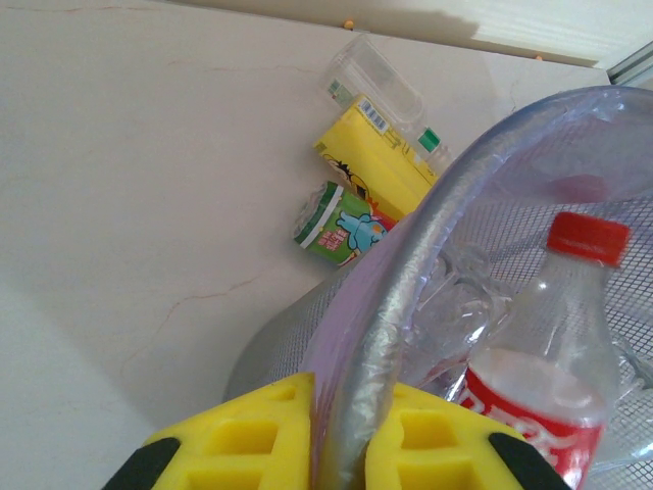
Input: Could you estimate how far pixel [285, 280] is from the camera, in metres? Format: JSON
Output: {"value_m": 0.358}
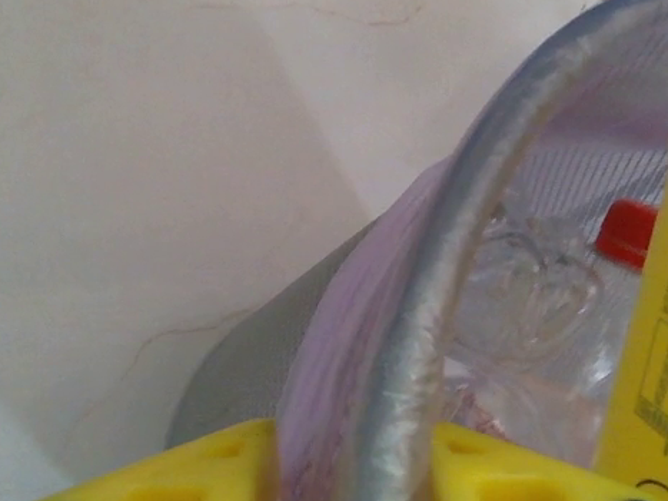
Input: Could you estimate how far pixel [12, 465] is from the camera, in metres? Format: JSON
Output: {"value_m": 0.276}
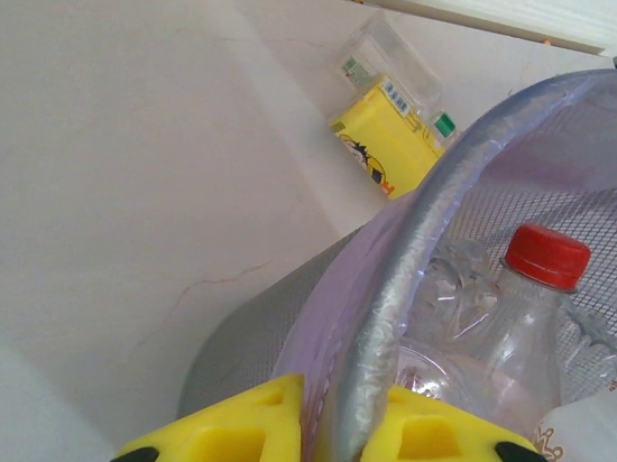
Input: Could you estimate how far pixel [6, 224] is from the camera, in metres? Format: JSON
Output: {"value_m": 0.292}
